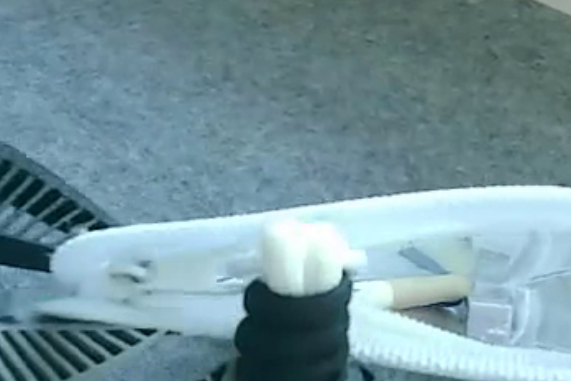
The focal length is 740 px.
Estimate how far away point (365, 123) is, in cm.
42.9
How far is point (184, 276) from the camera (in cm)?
14.4
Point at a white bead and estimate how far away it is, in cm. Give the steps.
Pixel: (302, 253)
Opposite edges: (308, 294), (312, 223)
Apparent size = sqrt((312 - 308)^2 + (294 - 223)^2) = 71 px
Real size ≈ 1.0 cm
Distance from the camera = focal length * real size / apparent size = 740 * 1.0 / 71 = 10.4 cm
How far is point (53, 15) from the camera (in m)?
0.486
